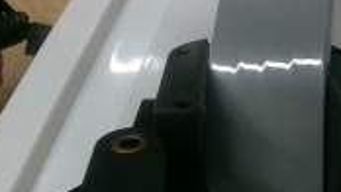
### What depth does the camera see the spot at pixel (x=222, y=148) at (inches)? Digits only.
3.5

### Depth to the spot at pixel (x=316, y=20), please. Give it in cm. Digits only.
8.7

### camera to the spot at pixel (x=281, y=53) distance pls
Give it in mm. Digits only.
87

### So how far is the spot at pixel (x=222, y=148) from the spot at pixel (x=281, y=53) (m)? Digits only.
0.023

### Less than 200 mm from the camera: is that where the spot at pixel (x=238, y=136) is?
Yes.

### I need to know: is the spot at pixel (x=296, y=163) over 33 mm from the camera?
Yes.

